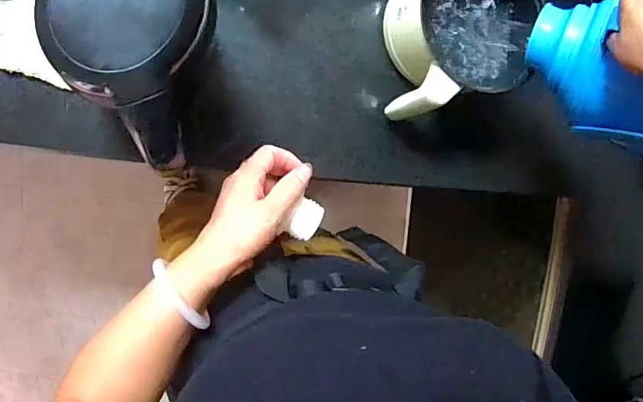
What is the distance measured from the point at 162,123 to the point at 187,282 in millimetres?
135

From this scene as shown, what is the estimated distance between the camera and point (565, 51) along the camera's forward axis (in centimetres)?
39.2

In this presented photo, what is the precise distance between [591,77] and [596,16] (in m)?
0.07

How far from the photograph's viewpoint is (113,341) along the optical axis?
1.134ft

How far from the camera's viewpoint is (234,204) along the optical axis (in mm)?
395

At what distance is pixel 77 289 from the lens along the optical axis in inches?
48.04

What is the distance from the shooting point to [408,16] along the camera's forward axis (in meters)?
0.49

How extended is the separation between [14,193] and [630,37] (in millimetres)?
1443

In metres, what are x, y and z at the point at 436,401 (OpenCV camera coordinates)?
(0.053, 0.100, 0.215)

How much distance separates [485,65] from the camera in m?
0.55

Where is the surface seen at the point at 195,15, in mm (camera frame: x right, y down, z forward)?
(-90, -124, 301)

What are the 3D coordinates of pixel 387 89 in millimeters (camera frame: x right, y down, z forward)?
(84, -144, 597)

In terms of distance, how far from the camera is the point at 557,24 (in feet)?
1.32

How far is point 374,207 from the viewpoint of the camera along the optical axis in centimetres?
141.4

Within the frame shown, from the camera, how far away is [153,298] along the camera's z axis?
369mm
